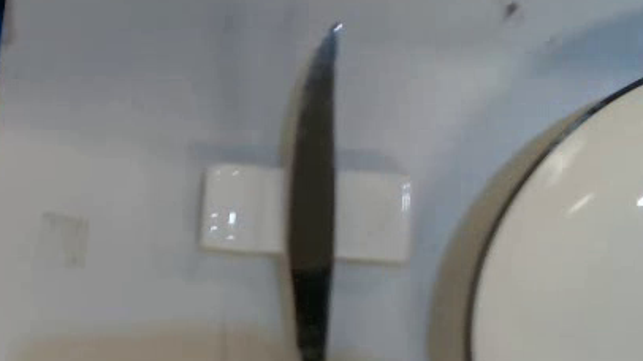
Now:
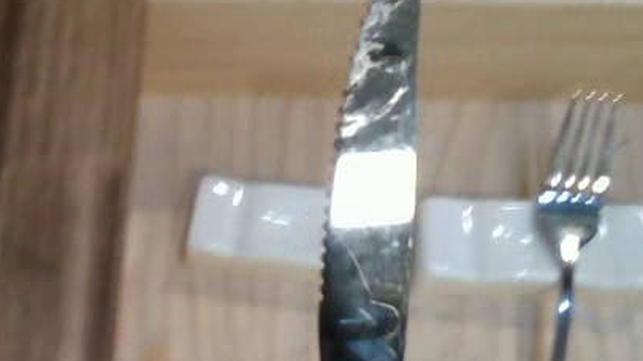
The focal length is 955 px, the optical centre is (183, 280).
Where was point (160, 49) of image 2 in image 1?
out of view
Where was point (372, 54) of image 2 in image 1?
moved
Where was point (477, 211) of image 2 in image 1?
out of view
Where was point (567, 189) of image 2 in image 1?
out of view
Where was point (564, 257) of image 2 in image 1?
out of view
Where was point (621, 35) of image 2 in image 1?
out of view
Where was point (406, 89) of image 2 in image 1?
moved
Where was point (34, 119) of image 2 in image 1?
out of view
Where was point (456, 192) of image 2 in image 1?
out of view
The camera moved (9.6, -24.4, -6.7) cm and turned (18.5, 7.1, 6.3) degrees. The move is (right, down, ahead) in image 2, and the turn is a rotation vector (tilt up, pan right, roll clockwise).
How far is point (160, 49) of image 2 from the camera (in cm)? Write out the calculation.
Match in image 1: out of view, so can't triangulate
Depth by eye ~ 45.4 cm
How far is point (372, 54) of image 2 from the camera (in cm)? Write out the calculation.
Match in image 1: it moved, so can't triangulate
Depth by eye ~ 15.8 cm
